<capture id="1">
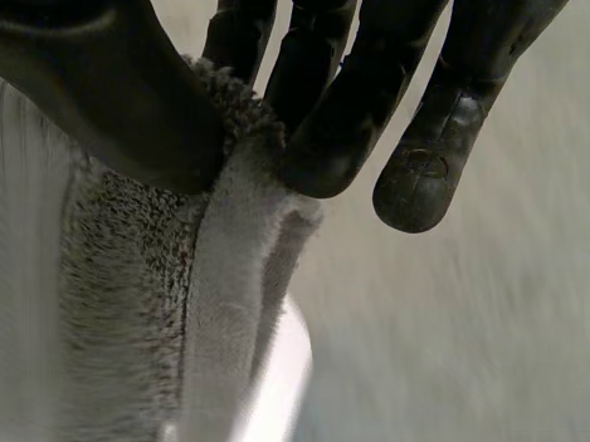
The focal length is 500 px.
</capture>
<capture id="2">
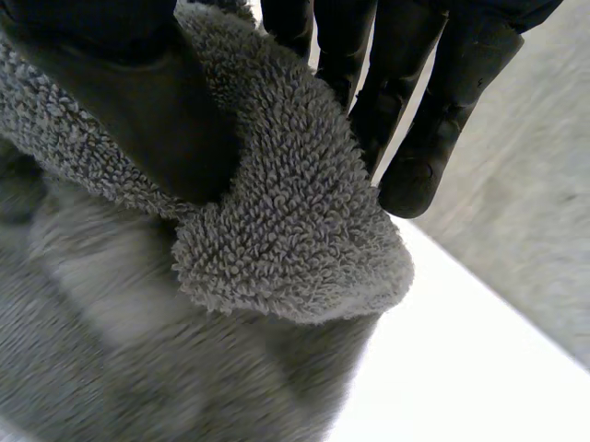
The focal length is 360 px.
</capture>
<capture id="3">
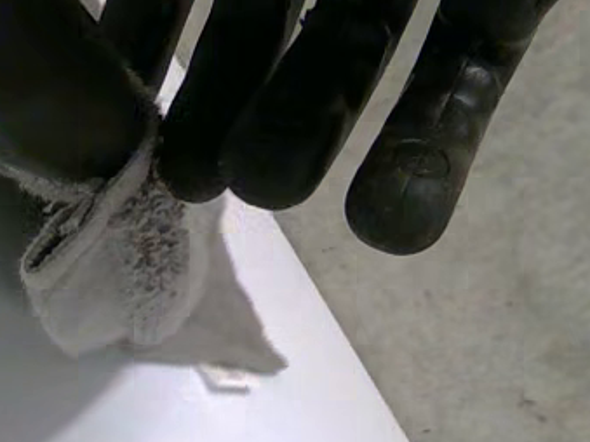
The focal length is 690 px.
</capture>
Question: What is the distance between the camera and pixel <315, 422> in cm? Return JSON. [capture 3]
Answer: {"estimate_cm": 50.3}

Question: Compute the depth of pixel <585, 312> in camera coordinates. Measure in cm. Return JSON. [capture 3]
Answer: {"estimate_cm": 60.0}

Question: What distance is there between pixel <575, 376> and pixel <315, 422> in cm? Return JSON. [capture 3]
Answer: {"estimate_cm": 23.7}

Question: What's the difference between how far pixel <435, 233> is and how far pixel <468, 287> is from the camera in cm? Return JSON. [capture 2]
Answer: {"estimate_cm": 9.5}

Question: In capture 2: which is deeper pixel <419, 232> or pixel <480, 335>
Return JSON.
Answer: {"estimate": "pixel <419, 232>"}

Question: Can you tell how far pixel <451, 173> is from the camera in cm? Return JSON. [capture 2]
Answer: {"estimate_cm": 53.2}

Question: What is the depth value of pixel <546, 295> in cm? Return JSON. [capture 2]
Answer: {"estimate_cm": 45.3}

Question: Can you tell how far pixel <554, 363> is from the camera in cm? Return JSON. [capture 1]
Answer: {"estimate_cm": 63.4}

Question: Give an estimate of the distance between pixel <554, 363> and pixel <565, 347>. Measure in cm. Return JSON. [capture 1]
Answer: {"estimate_cm": 2.5}

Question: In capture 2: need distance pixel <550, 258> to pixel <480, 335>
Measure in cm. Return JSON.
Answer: {"estimate_cm": 18.4}

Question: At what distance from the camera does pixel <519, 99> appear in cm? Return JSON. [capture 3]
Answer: {"estimate_cm": 61.3}

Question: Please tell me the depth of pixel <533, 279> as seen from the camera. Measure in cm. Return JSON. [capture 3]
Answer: {"estimate_cm": 61.1}

